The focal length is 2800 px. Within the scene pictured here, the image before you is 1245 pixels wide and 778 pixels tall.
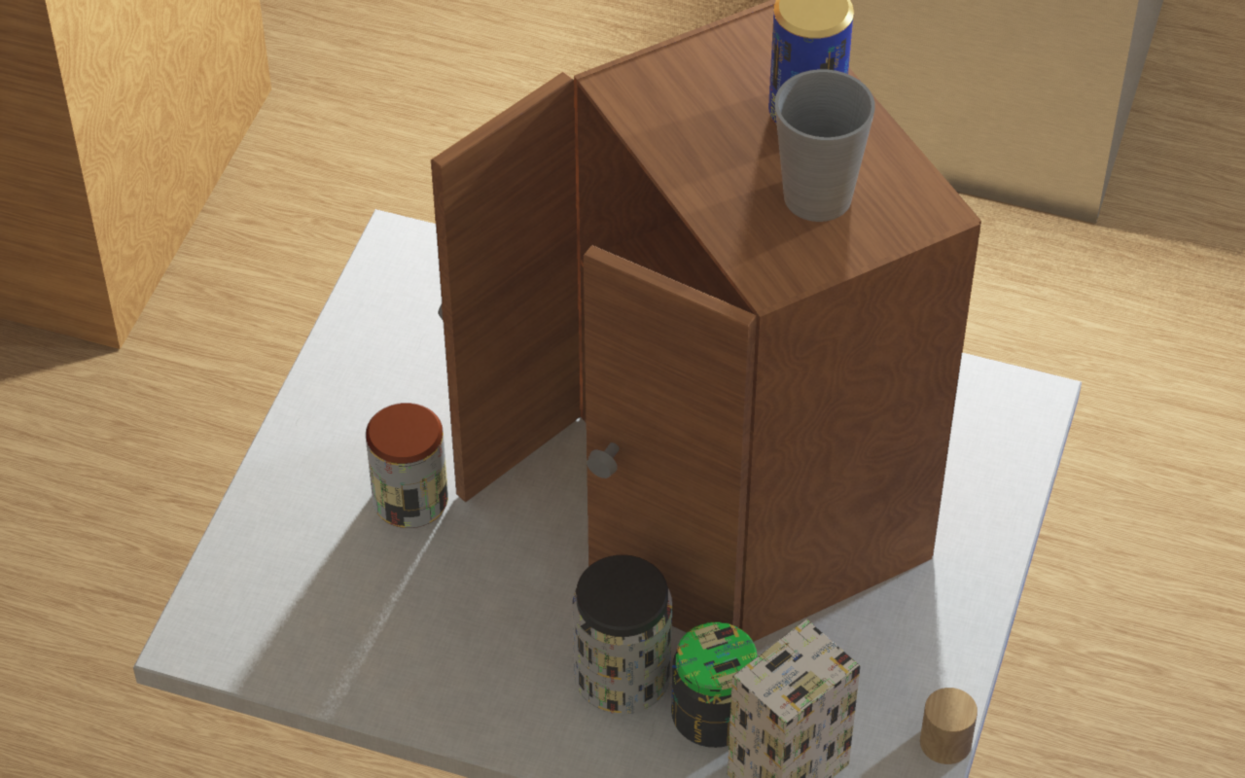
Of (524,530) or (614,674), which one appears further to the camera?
(524,530)

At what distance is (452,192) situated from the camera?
2.402 metres

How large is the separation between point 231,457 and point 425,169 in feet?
1.824

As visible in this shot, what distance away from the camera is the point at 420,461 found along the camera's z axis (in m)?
2.634

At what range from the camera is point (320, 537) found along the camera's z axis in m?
2.706

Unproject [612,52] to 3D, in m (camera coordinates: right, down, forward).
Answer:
(-0.015, -0.487, 4.039)

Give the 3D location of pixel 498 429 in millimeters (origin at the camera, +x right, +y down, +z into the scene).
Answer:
(-119, 39, 2693)

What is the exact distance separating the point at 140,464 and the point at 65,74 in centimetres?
53.4

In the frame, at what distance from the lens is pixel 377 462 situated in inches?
104.05

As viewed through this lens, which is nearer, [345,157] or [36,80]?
[36,80]

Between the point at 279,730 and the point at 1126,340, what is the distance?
48.40 inches

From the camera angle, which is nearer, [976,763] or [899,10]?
[976,763]

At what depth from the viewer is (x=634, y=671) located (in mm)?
2518

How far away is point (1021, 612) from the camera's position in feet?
11.190

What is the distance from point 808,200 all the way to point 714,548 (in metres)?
0.366

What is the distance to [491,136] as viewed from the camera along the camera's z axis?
239.6 centimetres

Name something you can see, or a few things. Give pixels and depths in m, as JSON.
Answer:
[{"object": "cup", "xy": [822, 140], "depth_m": 2.237}, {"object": "jar", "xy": [622, 634], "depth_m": 2.476}]

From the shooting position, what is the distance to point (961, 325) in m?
2.421
